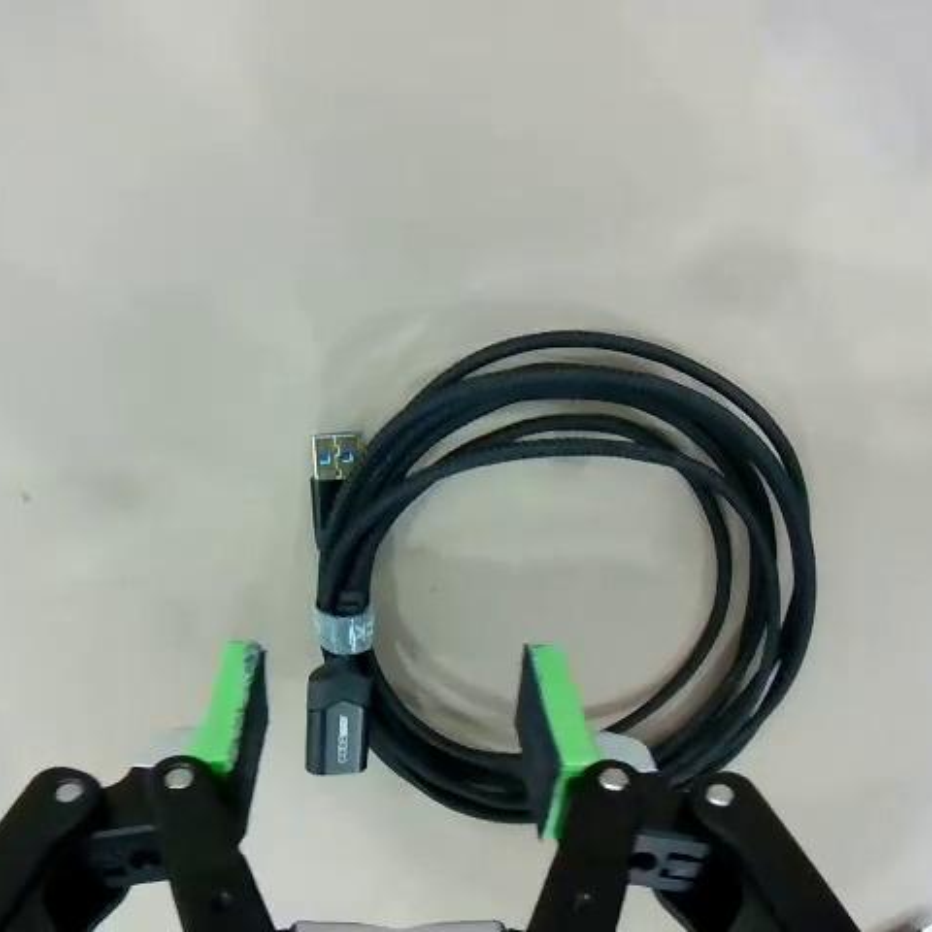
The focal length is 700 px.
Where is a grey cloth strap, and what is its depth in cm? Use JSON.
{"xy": [342, 635], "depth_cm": 18.6}
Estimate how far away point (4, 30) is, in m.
0.167
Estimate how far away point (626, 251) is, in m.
0.169
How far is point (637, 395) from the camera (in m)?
0.171
